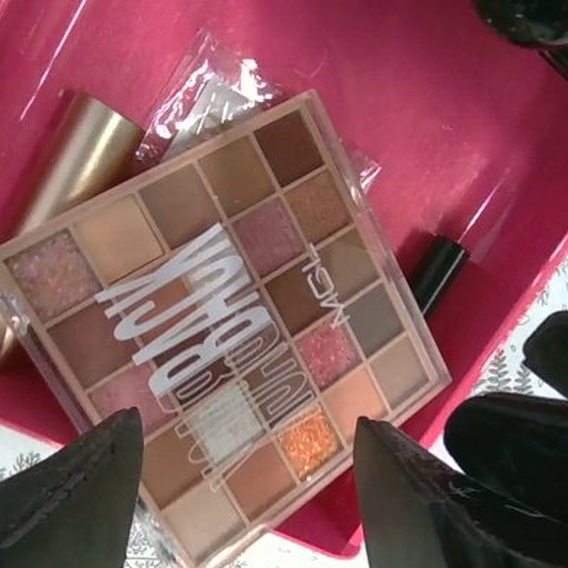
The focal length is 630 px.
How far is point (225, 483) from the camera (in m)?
0.173
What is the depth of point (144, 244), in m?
0.160
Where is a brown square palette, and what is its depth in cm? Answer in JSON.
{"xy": [208, 305], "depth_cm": 16.8}
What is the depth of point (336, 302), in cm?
18.6
